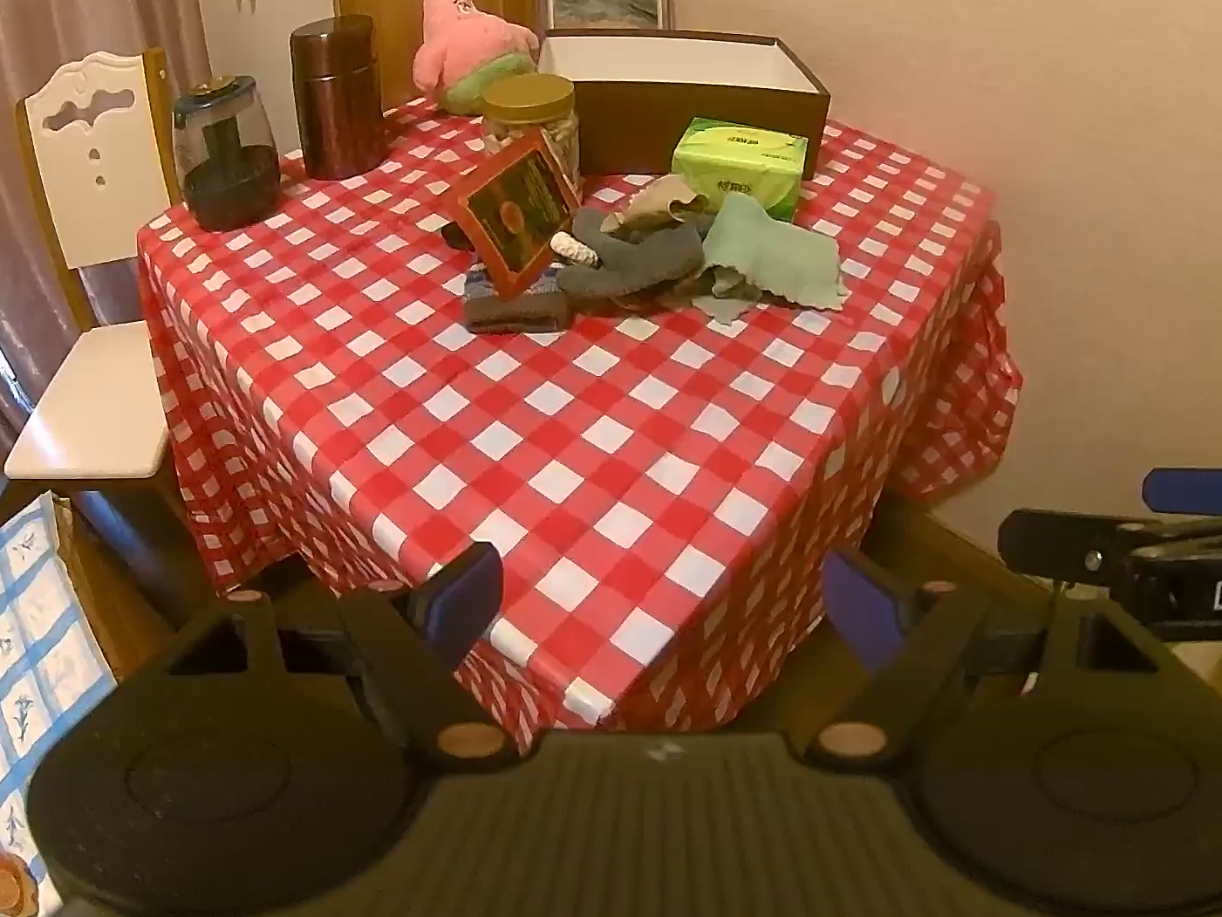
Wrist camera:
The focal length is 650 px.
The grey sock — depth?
The depth is 538 mm.
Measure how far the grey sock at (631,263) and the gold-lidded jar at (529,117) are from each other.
The distance is about 184 mm.
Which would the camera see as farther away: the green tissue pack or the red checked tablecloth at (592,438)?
The more distant is the green tissue pack.
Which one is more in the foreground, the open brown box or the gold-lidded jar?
The gold-lidded jar, it seems.
